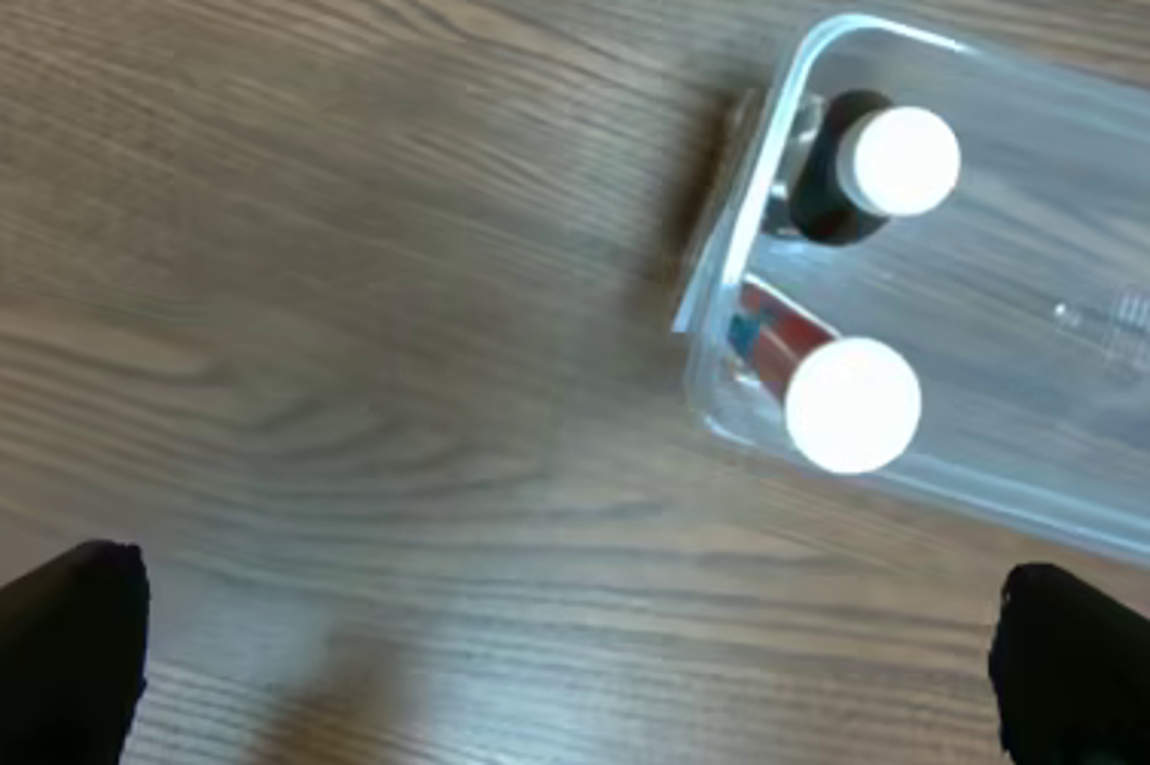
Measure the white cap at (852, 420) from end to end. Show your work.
True size: about 3.4 cm
Endpoints: (852, 339), (852, 473)
Size in pixels = 473 - 339 = 134 px
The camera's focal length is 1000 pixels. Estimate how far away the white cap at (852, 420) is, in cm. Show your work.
Depth = focal length * true size / size in pixels = 1000 * 3.4 / 134 = 25.4 cm
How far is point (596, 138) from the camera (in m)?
0.380
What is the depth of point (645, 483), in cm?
39.1
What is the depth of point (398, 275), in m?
0.380
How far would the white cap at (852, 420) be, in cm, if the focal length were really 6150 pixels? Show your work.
Depth = focal length * true size / size in pixels = 6150 * 3.4 / 134 = 156.0 cm
